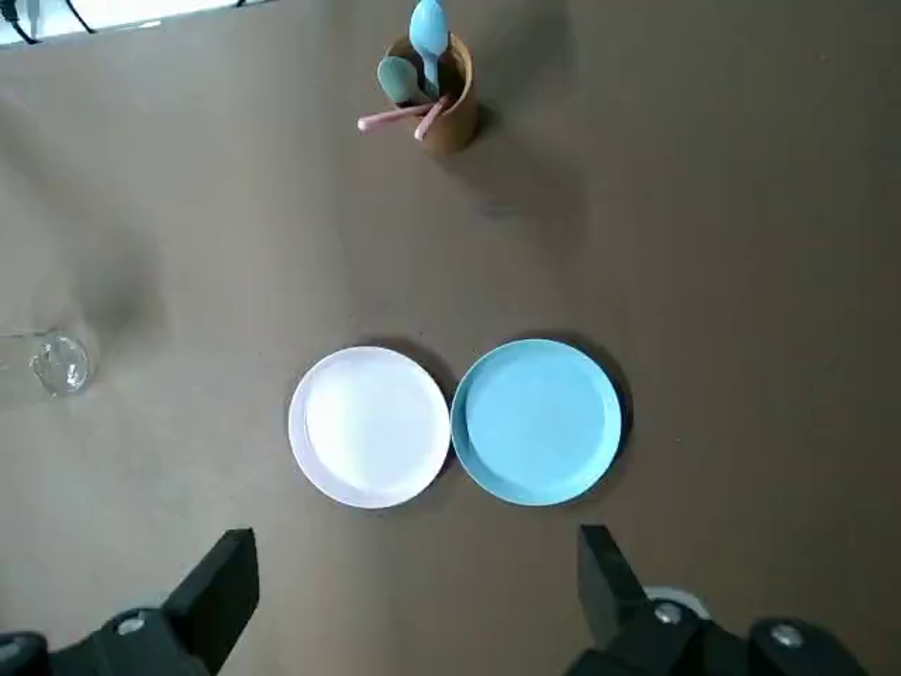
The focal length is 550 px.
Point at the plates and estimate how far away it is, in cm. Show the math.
Pixel: (369, 426)
Edges: (369, 347), (369, 509)
Span in the image = 509 - 347 = 162 px
True span: about 18.6 cm
Distance = focal length * true span / span in the image = 550 * 18.6 / 162 = 63.1 cm
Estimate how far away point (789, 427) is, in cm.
57.9
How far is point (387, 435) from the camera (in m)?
0.620
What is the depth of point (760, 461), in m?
0.585
